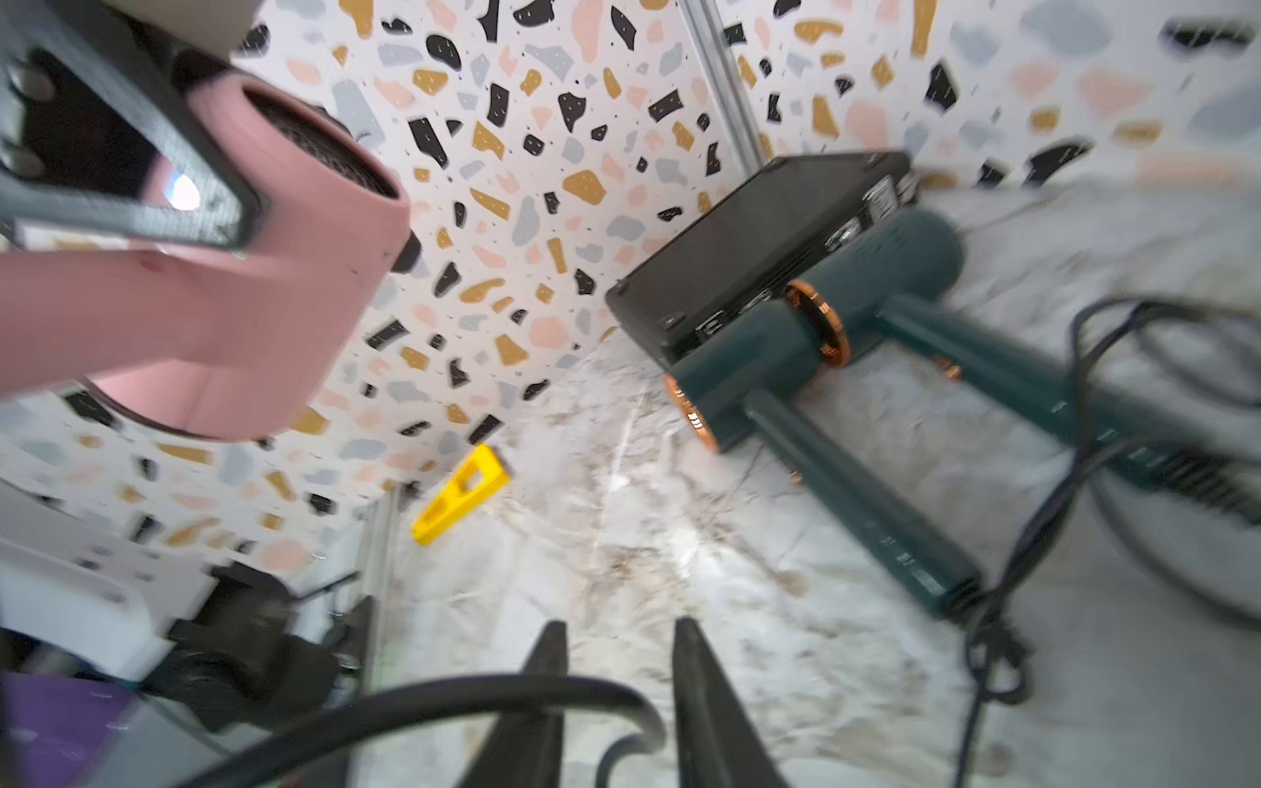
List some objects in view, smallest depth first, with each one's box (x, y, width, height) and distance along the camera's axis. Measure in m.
1. dark green hair dryer: [789, 225, 472, 299], 0.319 m
2. black box: [606, 151, 312, 217], 0.446 m
3. yellow plastic tool: [412, 443, 98, 102], 0.516 m

